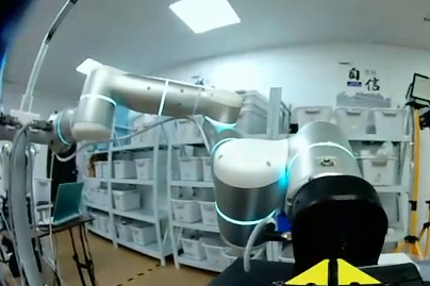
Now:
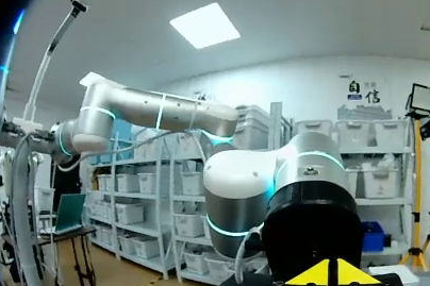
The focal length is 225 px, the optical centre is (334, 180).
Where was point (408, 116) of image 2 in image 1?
[407, 105]
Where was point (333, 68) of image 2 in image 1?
[333, 55]
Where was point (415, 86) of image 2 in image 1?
[416, 76]
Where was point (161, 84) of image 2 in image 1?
[158, 68]
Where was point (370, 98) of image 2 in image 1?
[370, 85]
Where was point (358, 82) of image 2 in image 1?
[358, 69]
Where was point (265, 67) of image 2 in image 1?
[265, 52]
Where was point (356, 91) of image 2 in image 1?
[355, 79]
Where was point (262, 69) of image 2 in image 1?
[261, 54]
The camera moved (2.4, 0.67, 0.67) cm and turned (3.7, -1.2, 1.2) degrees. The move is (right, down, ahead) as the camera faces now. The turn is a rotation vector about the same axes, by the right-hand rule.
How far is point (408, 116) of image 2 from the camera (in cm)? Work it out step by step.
Match in image 1: (407, 105)
Lens distortion: too large to triangulate
Depth ≈ 171.0 cm
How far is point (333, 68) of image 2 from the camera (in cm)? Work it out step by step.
Match in image 1: (333, 55)
Lens distortion: too large to triangulate
Depth ≈ 241.4 cm
